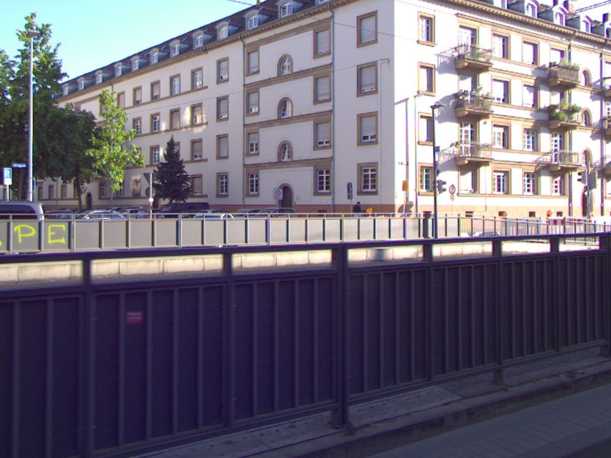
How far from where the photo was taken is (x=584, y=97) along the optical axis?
50.3 metres

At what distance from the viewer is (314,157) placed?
1598 inches

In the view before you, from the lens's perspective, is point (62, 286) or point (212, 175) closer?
point (62, 286)

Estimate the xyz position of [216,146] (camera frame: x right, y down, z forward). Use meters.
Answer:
(-7.77, -6.90, 48.27)

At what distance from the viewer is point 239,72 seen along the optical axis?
150 feet

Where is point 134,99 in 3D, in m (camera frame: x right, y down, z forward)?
(-18.29, -13.23, 57.81)

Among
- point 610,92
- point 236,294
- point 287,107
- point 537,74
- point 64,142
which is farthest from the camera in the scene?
point 610,92

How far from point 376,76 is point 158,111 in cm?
2579

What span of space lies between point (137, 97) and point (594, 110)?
42457mm

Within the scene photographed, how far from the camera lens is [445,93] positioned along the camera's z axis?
39.5 m

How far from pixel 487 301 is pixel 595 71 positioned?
54.2 metres

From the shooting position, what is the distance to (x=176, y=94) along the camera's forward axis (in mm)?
52179

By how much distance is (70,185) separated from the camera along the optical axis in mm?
68251

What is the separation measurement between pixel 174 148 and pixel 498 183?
25275mm

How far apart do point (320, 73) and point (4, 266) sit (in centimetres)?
3302

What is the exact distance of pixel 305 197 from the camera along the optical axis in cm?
4129

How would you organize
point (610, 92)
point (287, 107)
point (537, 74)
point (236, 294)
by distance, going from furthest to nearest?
point (610, 92), point (537, 74), point (287, 107), point (236, 294)

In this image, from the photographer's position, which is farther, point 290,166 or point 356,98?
point 290,166

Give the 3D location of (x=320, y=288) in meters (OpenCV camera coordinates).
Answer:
(0.22, 0.99, 10.08)

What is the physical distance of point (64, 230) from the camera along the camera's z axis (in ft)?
42.3

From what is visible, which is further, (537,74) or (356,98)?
(537,74)

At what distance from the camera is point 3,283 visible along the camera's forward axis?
9445 millimetres

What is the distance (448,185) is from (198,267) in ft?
93.0
